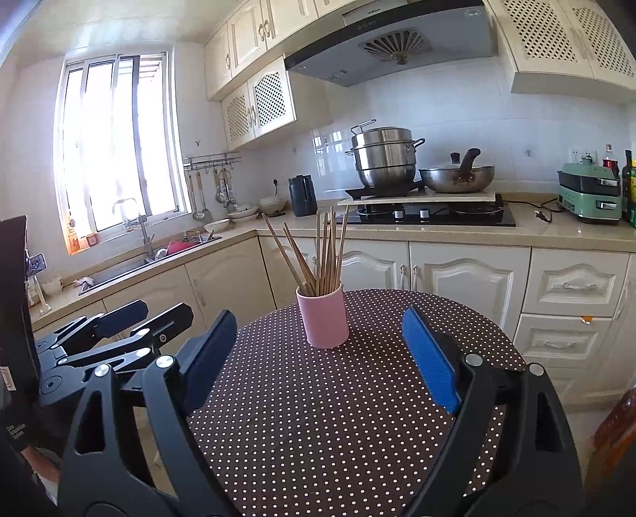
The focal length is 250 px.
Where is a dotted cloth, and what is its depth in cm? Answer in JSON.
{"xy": [301, 430], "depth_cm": 25.4}
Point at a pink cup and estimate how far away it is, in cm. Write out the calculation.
Location: (325, 323)
Endpoints: (302, 320), (346, 313)
Span in the image = √((346 − 302)² + (320 − 313)²) = 45 px
Real span ≈ 7.6 cm
Depth = focal length × real span / span in the image = 250 × 7.6 / 45 = 42.2 cm
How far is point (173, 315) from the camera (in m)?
0.142
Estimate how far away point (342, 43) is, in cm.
72.5
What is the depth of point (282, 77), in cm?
115.5
